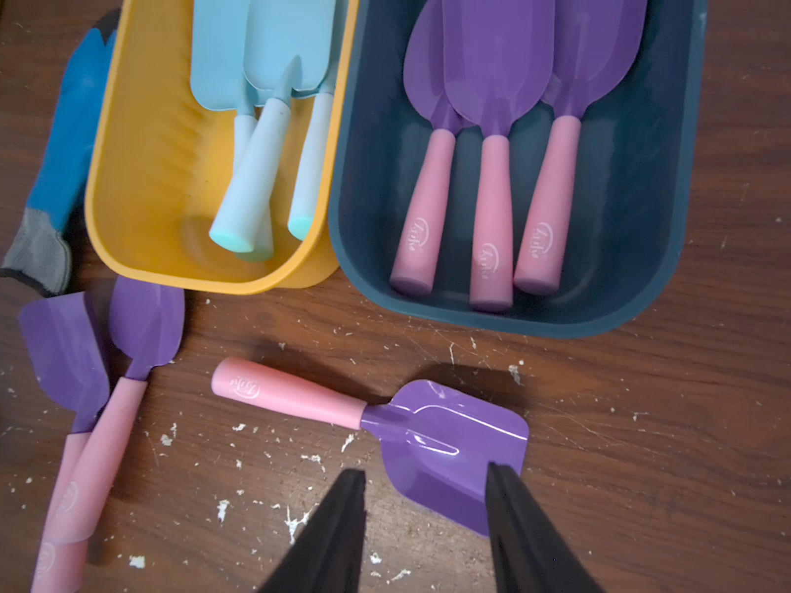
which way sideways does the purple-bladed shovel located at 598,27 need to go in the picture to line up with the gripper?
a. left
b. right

a

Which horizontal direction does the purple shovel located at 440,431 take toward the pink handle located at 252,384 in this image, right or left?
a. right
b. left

b

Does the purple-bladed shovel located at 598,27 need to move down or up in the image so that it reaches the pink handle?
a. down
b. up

a

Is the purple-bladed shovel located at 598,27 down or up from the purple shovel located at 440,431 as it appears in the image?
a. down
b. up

b

